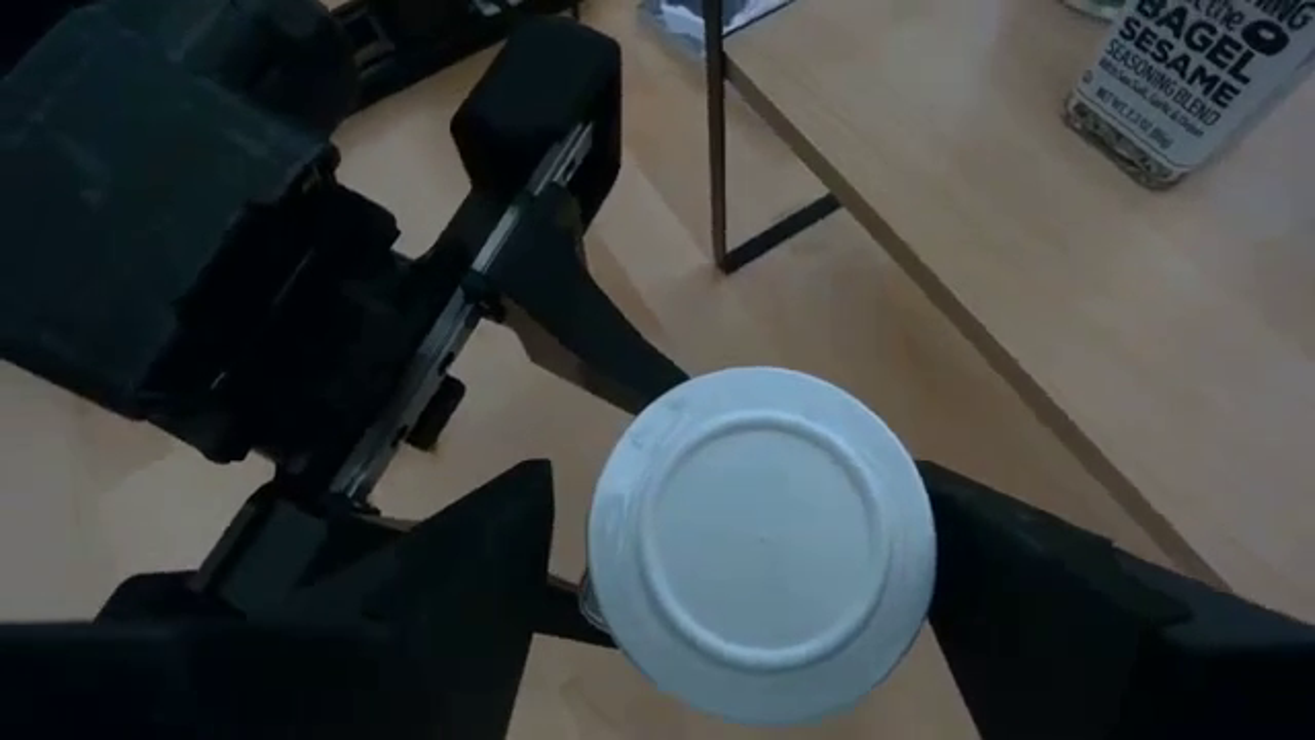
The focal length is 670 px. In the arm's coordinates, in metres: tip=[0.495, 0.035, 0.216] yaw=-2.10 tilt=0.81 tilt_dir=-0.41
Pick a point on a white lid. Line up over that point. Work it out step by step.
White lid: at (765, 535)
Going straight down, the gripper lands at: (736, 557)
Error right in the picture ≈ 0.005 m
Error up in the picture ≈ -0.013 m (measured parallel to the ground, though from here the point appears above the landing spot)
Picture right, in the arm's axes = (cos(yaw), sin(yaw)) = (cos(-2.10), sin(-2.10)) = (-0.505, -0.863)
Picture up, in the arm's axes = (-sin(yaw), cos(yaw)) = (0.863, -0.505)
Move = error right · picture right + error up · picture up = 0.005 · (-0.505, -0.863) + (-0.013) · (0.863, -0.505) = (-0.014, 0.002) m
New position = tip + move = (0.495, 0.035) + (-0.014, 0.002) = (0.481, 0.037) m
Distance to move = √((-0.014)² + 0.002²) = 0.014 m
Already lined up (within 0.02 m)? 0.014 < 0.02, so yes
